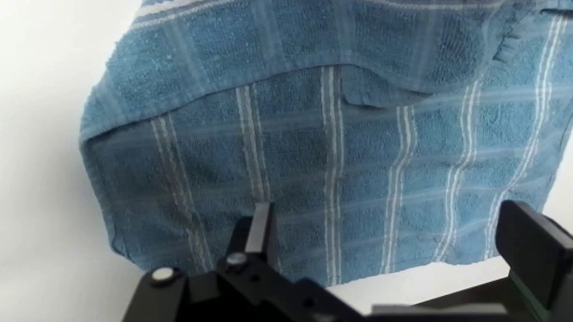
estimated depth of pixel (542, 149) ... 13.3 inches
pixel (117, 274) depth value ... 13.5 inches
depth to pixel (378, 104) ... 10.9 inches
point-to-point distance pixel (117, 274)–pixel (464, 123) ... 12.1 inches
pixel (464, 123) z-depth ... 12.4 inches
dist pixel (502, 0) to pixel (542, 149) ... 7.0 inches
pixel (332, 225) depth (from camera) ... 14.0 inches
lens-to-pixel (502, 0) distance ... 8.5 inches
